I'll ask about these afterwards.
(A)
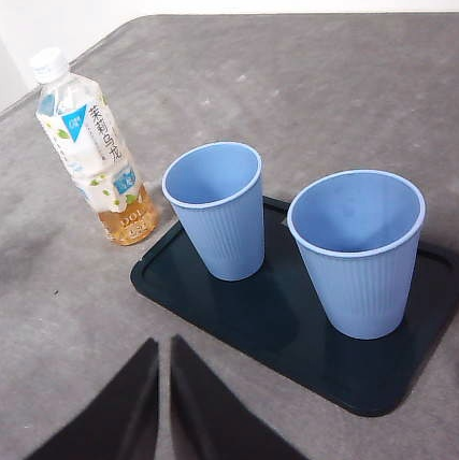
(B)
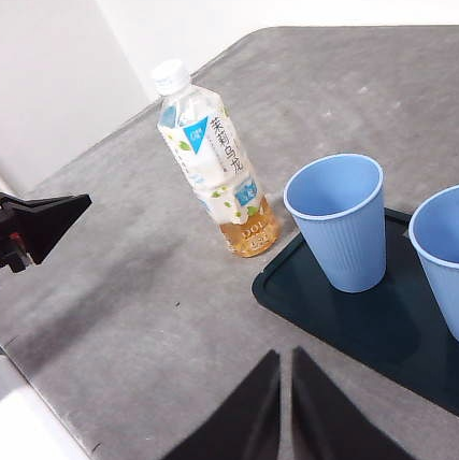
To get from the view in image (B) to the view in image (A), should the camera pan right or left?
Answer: Right
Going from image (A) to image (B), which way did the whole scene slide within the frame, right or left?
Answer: Right
